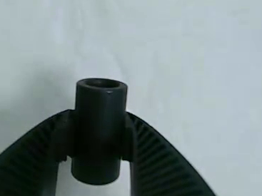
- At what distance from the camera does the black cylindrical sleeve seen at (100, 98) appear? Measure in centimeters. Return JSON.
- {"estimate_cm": 11.9}
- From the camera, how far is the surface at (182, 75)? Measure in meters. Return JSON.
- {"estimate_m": 0.158}
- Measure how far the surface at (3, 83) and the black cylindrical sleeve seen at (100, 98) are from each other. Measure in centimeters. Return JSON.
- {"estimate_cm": 6.1}
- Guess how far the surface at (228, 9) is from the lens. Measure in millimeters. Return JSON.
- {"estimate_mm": 162}
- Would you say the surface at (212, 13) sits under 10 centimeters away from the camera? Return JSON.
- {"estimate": false}
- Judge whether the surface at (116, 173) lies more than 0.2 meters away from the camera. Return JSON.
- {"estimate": false}
